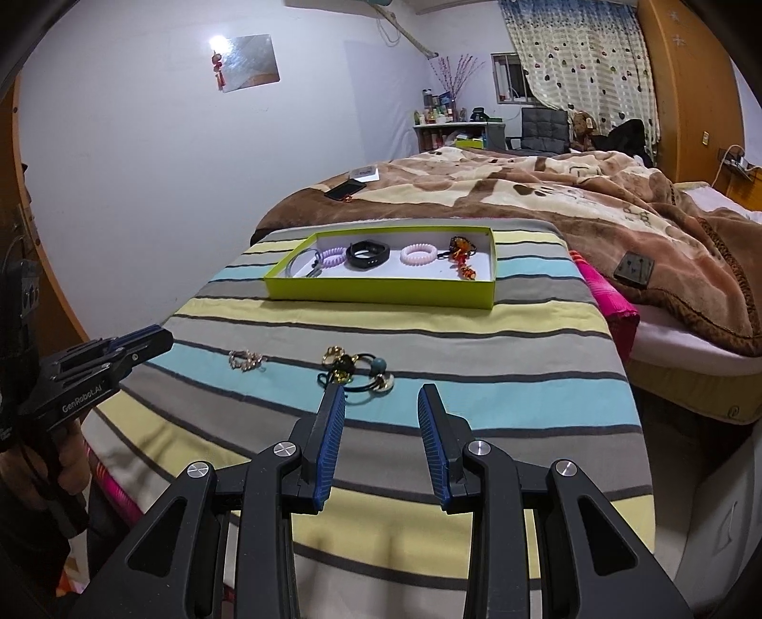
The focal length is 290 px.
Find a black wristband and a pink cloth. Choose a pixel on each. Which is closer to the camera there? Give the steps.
Black wristband: pixel (376, 252), depth ≈ 41.4 cm
Pink cloth: pixel (623, 319), depth ≈ 35.2 cm
Comparison: 35.2 < 41.4
Closer: pink cloth
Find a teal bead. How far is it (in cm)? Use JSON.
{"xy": [376, 366], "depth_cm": 23.7}
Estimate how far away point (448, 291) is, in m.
0.283
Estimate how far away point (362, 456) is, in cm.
17.9
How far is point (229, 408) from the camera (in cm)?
22.8
